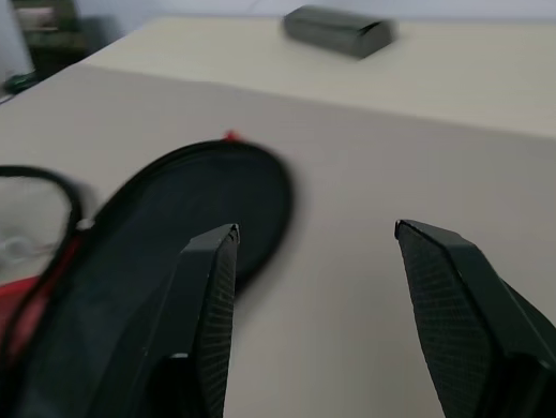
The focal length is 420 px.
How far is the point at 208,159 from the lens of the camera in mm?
383

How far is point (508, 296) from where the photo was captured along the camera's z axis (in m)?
0.07

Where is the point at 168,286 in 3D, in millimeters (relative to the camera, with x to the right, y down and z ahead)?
(-18, 13, 70)

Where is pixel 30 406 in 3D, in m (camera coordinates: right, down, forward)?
(-0.141, 0.113, 0.238)

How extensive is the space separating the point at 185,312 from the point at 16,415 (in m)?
0.24

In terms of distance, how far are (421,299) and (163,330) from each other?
0.06 metres

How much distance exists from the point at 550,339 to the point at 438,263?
21 mm

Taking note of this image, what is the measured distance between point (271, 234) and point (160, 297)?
0.709 ft

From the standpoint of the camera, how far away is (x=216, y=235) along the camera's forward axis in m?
0.09

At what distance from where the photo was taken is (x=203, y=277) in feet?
0.23

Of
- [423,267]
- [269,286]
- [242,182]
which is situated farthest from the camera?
[242,182]

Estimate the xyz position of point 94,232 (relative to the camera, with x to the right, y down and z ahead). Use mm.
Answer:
(-149, 19, 343)

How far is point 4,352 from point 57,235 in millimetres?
110

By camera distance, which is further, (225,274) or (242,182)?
(242,182)

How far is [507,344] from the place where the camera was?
0.201 ft

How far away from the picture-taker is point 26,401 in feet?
0.79

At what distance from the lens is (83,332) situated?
0.881 ft

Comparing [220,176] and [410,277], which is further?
[220,176]

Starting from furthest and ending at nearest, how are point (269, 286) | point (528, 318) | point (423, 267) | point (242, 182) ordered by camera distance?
point (242, 182) → point (269, 286) → point (423, 267) → point (528, 318)

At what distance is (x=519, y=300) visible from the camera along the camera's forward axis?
2.67 inches

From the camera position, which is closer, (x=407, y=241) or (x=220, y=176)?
(x=407, y=241)

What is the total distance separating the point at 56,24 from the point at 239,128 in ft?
2.59

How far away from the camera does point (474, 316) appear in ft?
0.21
